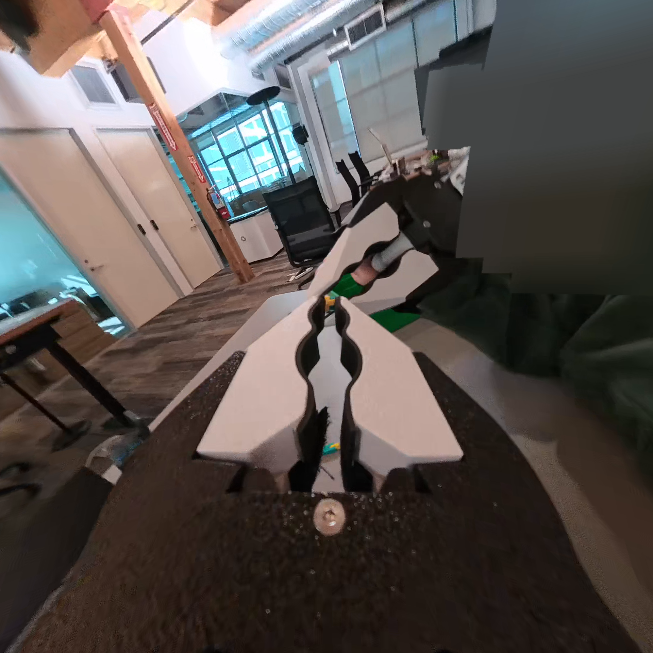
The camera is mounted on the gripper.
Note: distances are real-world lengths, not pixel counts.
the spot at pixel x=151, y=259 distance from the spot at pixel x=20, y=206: 139.3 centimeters.
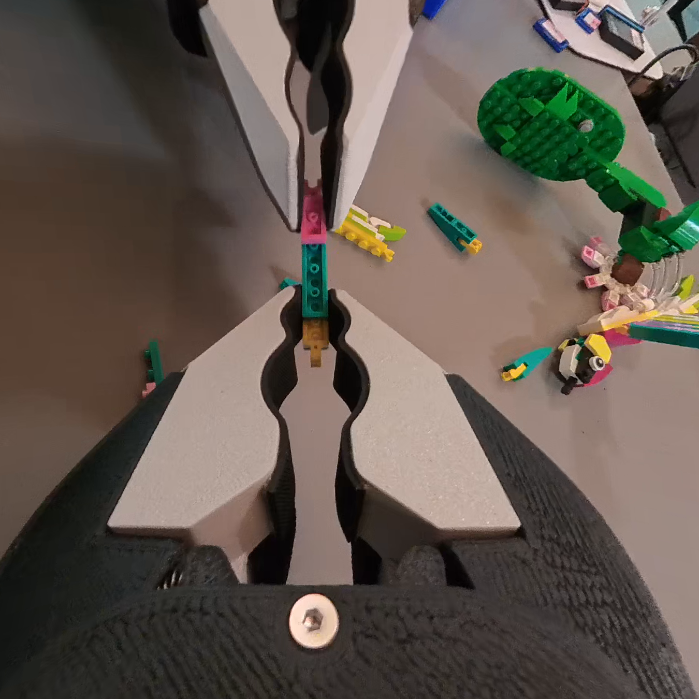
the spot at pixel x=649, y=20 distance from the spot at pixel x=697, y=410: 43.8 centimeters.
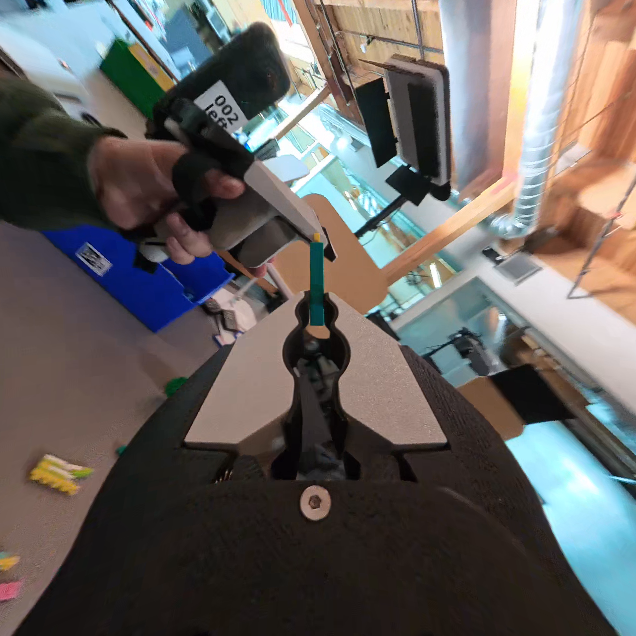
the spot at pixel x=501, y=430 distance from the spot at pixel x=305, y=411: 126.9 centimeters.
